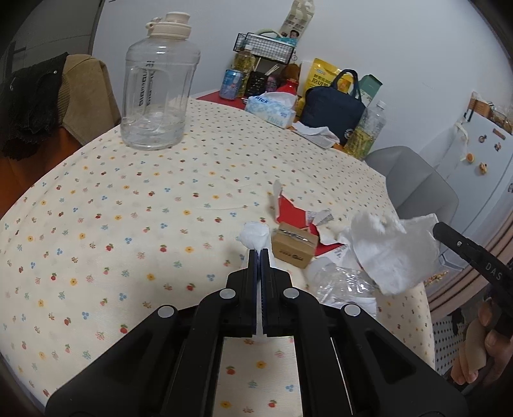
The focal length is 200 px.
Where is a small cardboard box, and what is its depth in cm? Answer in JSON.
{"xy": [293, 249], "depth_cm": 19.6}
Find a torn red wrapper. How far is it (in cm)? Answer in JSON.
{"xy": [292, 215], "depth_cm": 26.3}
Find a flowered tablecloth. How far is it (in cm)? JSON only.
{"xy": [128, 225], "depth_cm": 17.5}
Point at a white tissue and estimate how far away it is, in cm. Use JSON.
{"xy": [255, 236], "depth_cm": 13.4}
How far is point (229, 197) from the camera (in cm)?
25.7
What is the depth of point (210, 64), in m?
0.827
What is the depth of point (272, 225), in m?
0.246
